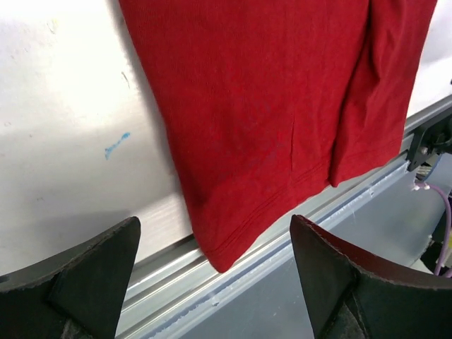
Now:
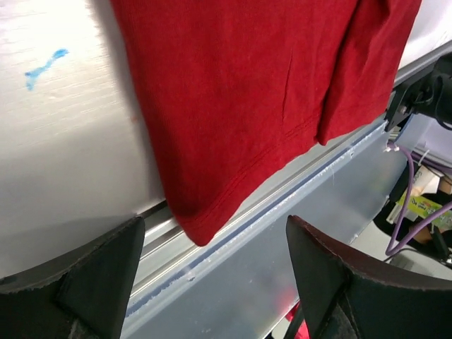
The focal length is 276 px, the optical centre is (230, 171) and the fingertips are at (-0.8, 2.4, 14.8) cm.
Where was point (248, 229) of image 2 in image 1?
[267, 261]
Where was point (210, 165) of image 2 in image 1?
[228, 206]
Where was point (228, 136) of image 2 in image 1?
[243, 183]
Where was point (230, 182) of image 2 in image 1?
[246, 220]
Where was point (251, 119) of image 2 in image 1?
[262, 168]
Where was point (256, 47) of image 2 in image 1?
[262, 116]
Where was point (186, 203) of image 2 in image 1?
[208, 236]
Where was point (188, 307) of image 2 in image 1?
[213, 332]
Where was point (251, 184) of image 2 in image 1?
[266, 221]
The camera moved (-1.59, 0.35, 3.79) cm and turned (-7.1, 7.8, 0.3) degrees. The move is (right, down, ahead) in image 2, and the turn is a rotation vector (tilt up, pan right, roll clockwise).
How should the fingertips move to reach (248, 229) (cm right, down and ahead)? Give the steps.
Same point in image 1: (267, 261)
Lens distortion: small
Without the rotation = (267, 261) rotated by (7.1, -7.8, -0.3) degrees = (229, 224)
Shift in x = 229 - 248 = -19 px
Pixels from centre = 229 - 230 = -1 px
Depth = (focal length * move right - pixels from centre * move ahead) / shift = (276 * (-1.59) - (-1) * 3.79) / (-19) = (-438.84 - (-3.79)) / (-19) = -435.05 / (-19) = 22.9 cm
Right of the camera = (x - centre x) * depth / focal length = (248 - 230) * 22.9 / 276 = 1.5 cm
Down from the camera = (y - centre y) * depth / focal length = (229 - 171) * 22.9 / 276 = 4.8 cm
From the fingertips = (right, down, depth) - fingertips = (1.5, 4.8, 22.9) - (-0.8, 2.4, 14.8) = (2.3, 2.4, 8.1) cm
If I closed now, would that point be between the fingertips? no
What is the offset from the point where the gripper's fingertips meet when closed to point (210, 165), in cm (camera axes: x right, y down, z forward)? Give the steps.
Same point in image 1: (228, 206)
Lens distortion: small
Without the rotation = (228, 206) rotated by (7.1, -7.8, -0.3) degrees = (190, 172)
Shift in x = 190 - 210 = -20 px
Pixels from centre = 190 - 230 = -40 px
Depth = (focal length * move right - pixels from centre * move ahead) / shift = (276 * (-1.59) - (-40) * 3.79) / (-20) = (-438.84 - (-151.6)) / (-20) = -287.24 / (-20) = 14.4 cm
Right of the camera = (x - centre x) * depth / focal length = (210 - 230) * 14.4 / 276 = -1.0 cm
Down from the camera = (y - centre y) * depth / focal length = (165 - 171) * 14.4 / 276 = -0.3 cm
From the fingertips = (right, down, depth) - fingertips = (-1.0, -0.3, 14.4) - (-0.8, 2.4, 14.8) = (-0.2, -2.7, -0.4) cm
If I closed now, would that point be between the fingertips? no
